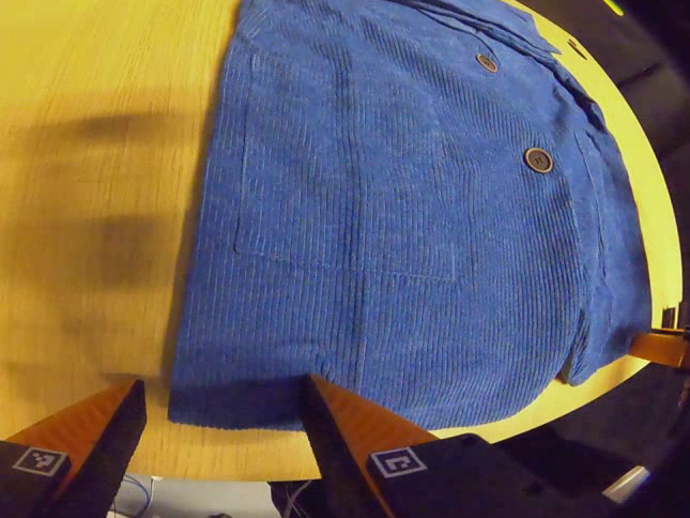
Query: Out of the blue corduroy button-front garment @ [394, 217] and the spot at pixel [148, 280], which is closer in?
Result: the spot at pixel [148, 280]
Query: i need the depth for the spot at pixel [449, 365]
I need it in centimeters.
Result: ~16.6 cm
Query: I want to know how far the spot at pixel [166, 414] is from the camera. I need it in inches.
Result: ~5.1 in
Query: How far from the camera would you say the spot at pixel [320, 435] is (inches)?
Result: ~4.5 in
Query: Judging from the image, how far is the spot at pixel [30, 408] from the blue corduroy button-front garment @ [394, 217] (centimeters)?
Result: ~22.2 cm
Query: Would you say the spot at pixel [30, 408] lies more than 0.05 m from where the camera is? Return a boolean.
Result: true
